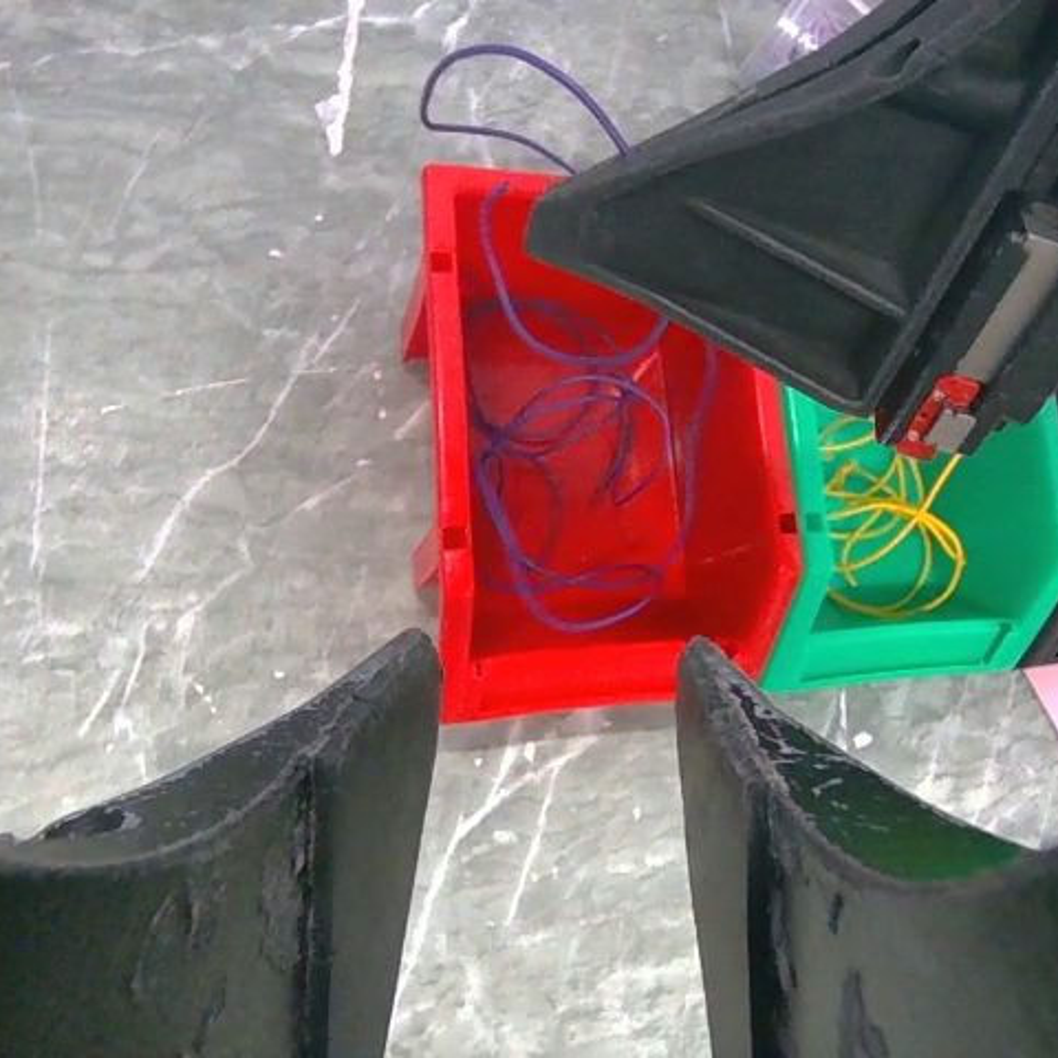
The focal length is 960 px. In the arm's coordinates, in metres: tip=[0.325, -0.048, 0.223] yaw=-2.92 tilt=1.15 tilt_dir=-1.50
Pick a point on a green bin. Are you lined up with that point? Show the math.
Green bin: pixel (1008, 501)
Where the gripper would land, going straight down: (392, 710)
Gap right in the picture ≈ 0.232 m
Gap up in the picture ≈ 0.087 m
Picture right, in the arm's axes = (cos(yaw), sin(yaw)) = (cos(-2.92), sin(-2.92)) = (-0.976, -0.220)
Picture up, in the arm's axes = (-sin(yaw), cos(yaw)) = (0.220, -0.976)
Move = gap right × picture right + gap up × picture up = 0.232 × (-0.976, -0.220) + 0.087 × (0.220, -0.976) = (-0.207, -0.136) m
Target = tip + move = (0.325, -0.048) + (-0.207, -0.136) = (0.118, -0.184) m
Distance to move = √((-0.207)² + (-0.136)²) = 0.248 m
Lined up (within 0.02 m)? 0.248 ≥ 0.02, so no
